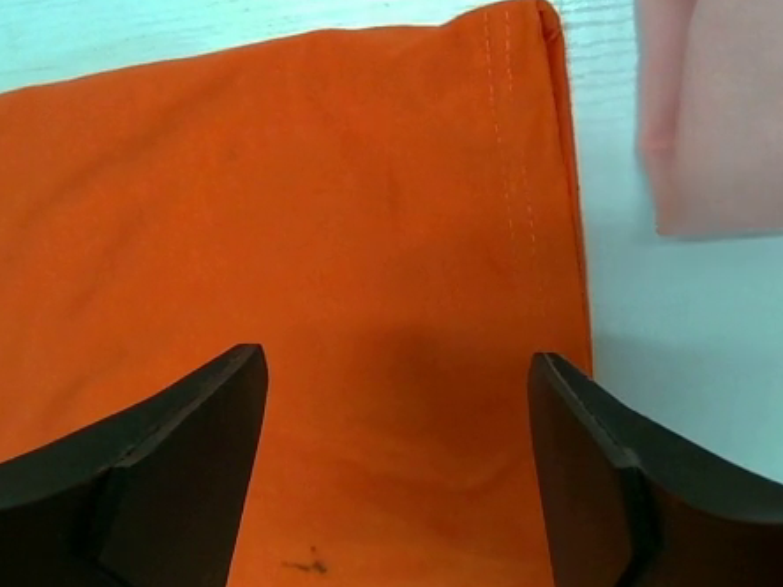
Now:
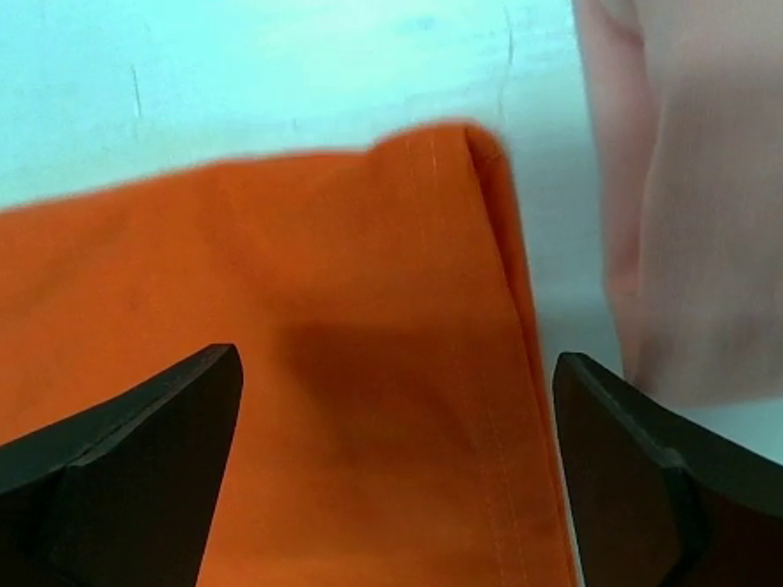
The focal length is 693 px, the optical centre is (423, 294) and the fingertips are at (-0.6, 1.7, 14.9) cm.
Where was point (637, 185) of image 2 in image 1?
[675, 57]
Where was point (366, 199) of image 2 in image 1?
[445, 68]
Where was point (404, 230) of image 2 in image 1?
[477, 93]
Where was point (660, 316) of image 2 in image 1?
[691, 170]
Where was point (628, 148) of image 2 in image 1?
[670, 22]
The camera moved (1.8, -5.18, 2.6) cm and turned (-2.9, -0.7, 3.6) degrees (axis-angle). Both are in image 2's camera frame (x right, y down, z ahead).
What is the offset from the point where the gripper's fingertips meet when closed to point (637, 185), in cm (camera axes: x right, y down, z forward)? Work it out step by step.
Same point in image 1: (675, 57)
Lens distortion: small
Corrected for the turn = (675, 57) rotated by (2.9, 0.7, -3.6) degrees = (673, 0)
Disparity in y = 0 − 185 = -185 px
Pixels from centre = 0 − 294 = -294 px
Depth = (focal length × move down − pixels from centre × move ahead) ÷ disparity = (693 × (-5.18) − (-294) × 2.6) ÷ (-185) = (-3589.74 − (-764.4)) ÷ (-185) = -2825.34 ÷ (-185) = 15.3 cm
Right of the camera = (x − centre x) × depth ÷ focal length = (637 − 423) × 15.3 ÷ 693 = 4.7 cm
Down from the camera = (y − centre y) × depth ÷ focal length = (185 − 294) × 15.3 ÷ 693 = -2.4 cm
From the fingertips = (right, down, depth) − fingertips = (4.7, -2.4, 15.3) − (-0.6, 1.7, 14.9) = (5.3, -4.1, 0.4) cm
If I closed now, would that point be between the fingertips? no
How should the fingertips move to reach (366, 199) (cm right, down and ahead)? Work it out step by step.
Same point in image 1: (445, 68)
Lens distortion: small
Corrected for the turn = (445, 68) rotated by (2.9, 0.7, -3.6) degrees = (438, 27)
Disparity in y = 27 − 199 = -172 px
Pixels from centre = 27 − 294 = -267 px
Depth = (focal length × move down − pixels from centre × move ahead) ÷ disparity = (693 × (-5.18) − (-267) × 2.6) ÷ (-172) = (-3589.74 − (-694.2)) ÷ (-172) = -2895.54 ÷ (-172) = 16.8 cm
Right of the camera = (x − centre x) × depth ÷ focal length = (366 − 423) × 16.8 ÷ 693 = -1.4 cm
Down from the camera = (y − centre y) × depth ÷ focal length = (199 − 294) × 16.8 ÷ 693 = -2.3 cm
From the fingertips = (right, down, depth) − fingertips = (-1.4, -2.3, 16.8) − (-0.6, 1.7, 14.9) = (-0.8, -4.0, 1.9) cm
If I closed now, would that point be between the fingertips? no
